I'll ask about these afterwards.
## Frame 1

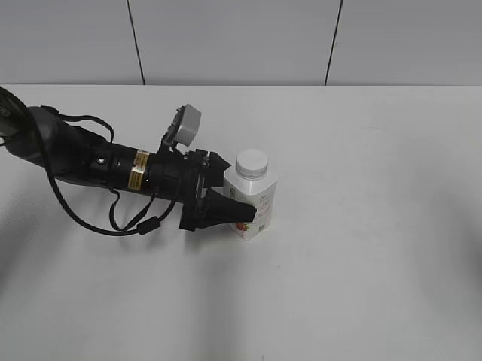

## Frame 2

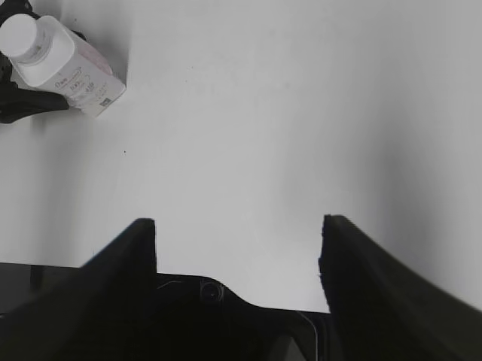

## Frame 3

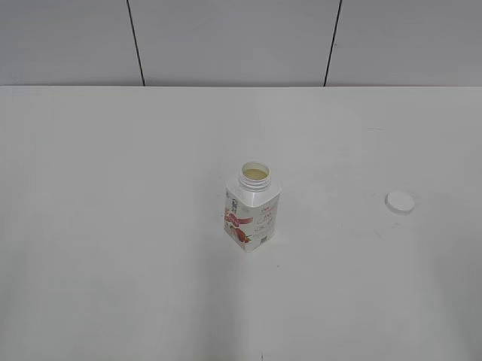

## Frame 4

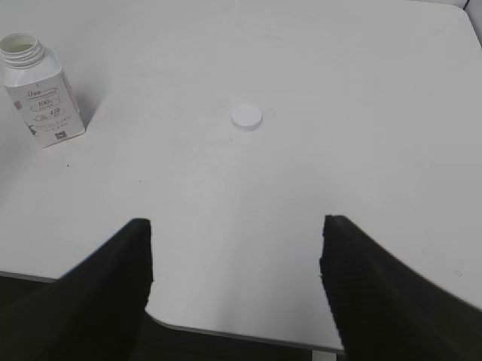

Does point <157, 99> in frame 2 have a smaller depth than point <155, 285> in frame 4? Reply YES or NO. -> NO
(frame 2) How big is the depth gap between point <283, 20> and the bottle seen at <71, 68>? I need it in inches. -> Approx. 2.4 in
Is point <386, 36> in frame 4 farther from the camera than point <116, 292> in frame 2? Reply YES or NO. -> YES
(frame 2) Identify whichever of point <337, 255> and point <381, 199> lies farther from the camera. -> Point <381, 199>
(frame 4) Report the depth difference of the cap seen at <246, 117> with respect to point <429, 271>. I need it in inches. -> Approx. 3.9 in
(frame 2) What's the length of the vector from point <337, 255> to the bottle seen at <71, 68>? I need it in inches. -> Approx. 12.3 in
